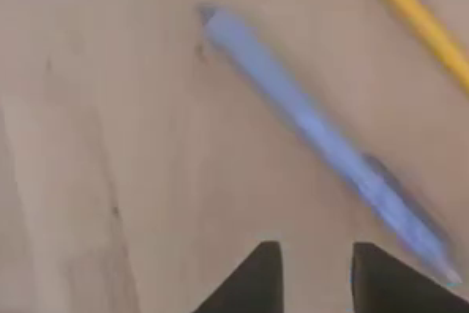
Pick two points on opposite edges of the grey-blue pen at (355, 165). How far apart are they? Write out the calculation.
Physical size ~ 14.4 cm
Edges: (203, 5), (459, 274)
Size in the image = sqrt((459 - 203)**2 + (274 - 5)**2) = 371 px
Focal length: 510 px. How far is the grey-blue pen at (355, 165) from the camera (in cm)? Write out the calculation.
Depth = focal length * physical size / size in the image = 510 * 14.4 / 371 = 19.8 cm
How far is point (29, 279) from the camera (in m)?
0.226
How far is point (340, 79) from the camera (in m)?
0.196
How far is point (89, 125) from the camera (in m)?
0.218
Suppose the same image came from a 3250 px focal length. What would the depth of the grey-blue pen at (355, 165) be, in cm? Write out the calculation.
Depth = focal length * physical size / size in the image = 3250 * 14.4 / 371 = 126.1 cm
